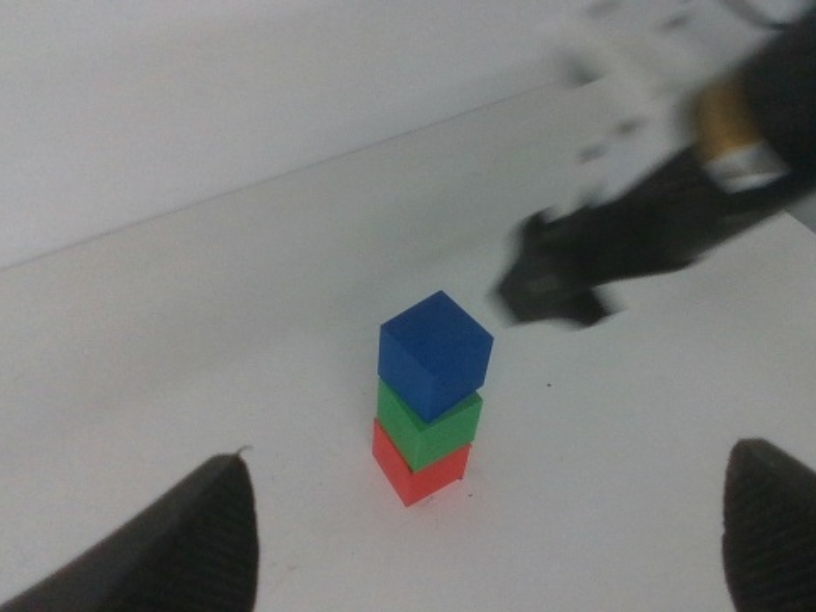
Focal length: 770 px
- Determine whether the matte blue cube at pixel (436, 342) is positioned to the right of the gripper in the frame. Answer yes or no.
- No.
- Determine whether the green cube at pixel (424, 441) is positioned to the right of the gripper in the frame. Answer yes or no.
- No.
